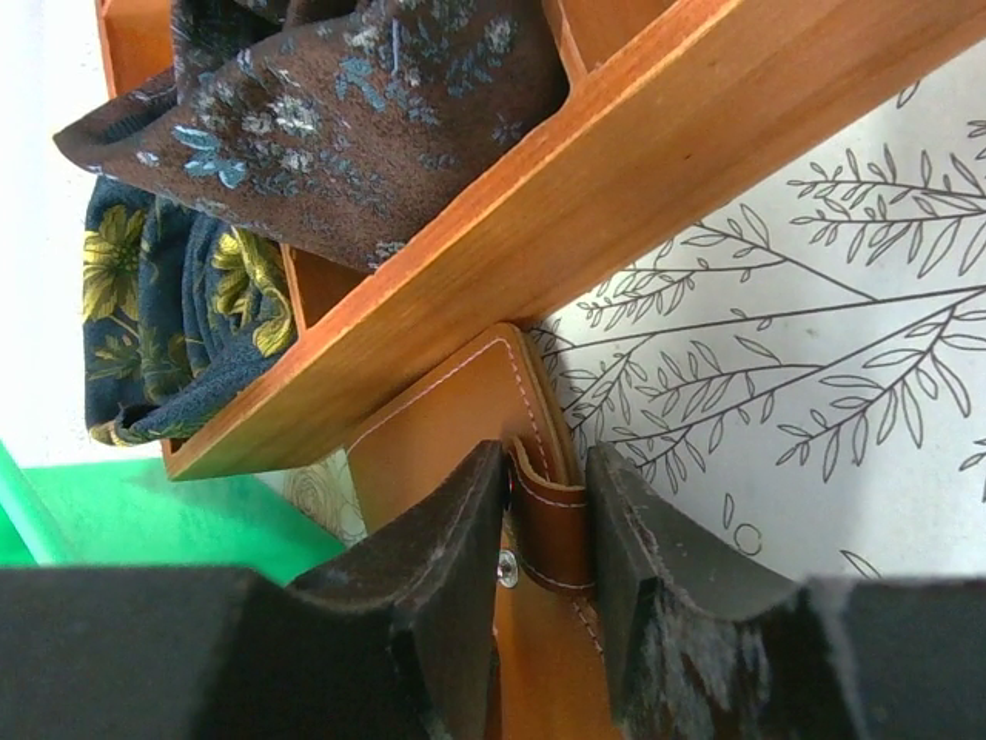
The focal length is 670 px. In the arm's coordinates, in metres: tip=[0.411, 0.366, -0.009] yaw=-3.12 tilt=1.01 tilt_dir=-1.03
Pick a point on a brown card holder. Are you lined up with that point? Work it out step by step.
Brown card holder: pixel (479, 400)
Spot straight below the gripper: (548, 459)
Offset right in the picture: about -0.017 m
Offset up in the picture: about 0.012 m
Picture right, in the arm's axes = (cos(yaw), sin(yaw)) = (cos(-3.12), sin(-3.12)) = (-1.000, -0.022)
Picture up, in the arm's axes = (-sin(yaw), cos(yaw)) = (0.022, -1.000)
Move = offset right * picture right + offset up * picture up = -0.017 * (-1.000, -0.022) + 0.012 * (0.022, -1.000) = (0.017, -0.012) m
Goal = tip + move = (0.411, 0.366) + (0.017, -0.012) = (0.428, 0.354) m
Distance to move = sqrt(0.017^2 + (-0.012)^2) = 0.021 m
Lined up (within 0.02 m)? 0.021 >= 0.02, so no
